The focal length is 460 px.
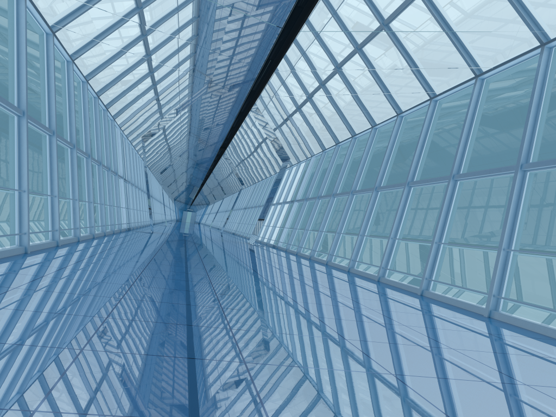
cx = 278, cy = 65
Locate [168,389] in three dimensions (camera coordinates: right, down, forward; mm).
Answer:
(-557, 1650, 2339)

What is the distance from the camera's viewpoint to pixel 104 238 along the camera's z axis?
13310mm

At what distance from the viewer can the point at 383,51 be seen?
7877mm

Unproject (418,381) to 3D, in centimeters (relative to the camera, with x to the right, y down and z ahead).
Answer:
(92, 207, 300)

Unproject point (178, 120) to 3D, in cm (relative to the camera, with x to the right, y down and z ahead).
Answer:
(-339, 189, 1562)

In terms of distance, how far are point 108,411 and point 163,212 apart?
3985cm

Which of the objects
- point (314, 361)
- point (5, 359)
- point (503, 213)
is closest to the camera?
point (5, 359)

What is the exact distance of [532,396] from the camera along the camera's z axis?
3.00 meters

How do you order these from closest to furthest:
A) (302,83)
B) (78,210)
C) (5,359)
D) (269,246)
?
(5,359)
(302,83)
(78,210)
(269,246)

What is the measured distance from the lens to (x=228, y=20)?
6.99 m

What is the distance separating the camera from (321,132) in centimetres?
1590

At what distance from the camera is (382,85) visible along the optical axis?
33.5 ft

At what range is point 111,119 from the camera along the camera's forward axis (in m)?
19.9

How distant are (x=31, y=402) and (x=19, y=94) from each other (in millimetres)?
7168

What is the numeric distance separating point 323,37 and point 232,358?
4723 millimetres

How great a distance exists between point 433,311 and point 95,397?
5560mm

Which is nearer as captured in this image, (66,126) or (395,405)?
(395,405)

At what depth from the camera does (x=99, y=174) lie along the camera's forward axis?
15434 millimetres

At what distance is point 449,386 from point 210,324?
1.95m

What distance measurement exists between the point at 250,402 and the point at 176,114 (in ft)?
42.3

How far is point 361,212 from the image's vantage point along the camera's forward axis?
30587 mm

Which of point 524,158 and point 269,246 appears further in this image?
point 269,246

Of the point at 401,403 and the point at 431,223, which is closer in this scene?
the point at 401,403
